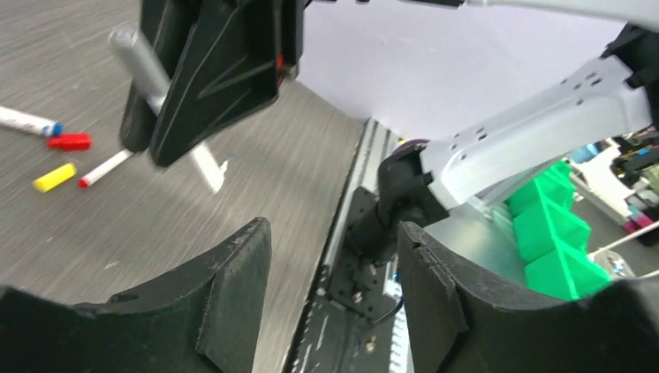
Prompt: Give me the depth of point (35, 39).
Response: 427 millimeters

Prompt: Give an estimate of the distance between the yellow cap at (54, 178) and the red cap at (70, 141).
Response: 43 millimeters

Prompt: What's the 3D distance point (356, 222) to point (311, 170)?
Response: 107 millimeters

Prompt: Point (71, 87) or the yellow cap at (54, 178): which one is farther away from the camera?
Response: Point (71, 87)

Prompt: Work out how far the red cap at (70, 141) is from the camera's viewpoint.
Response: 363 millimeters

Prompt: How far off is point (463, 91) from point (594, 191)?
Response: 821 millimeters

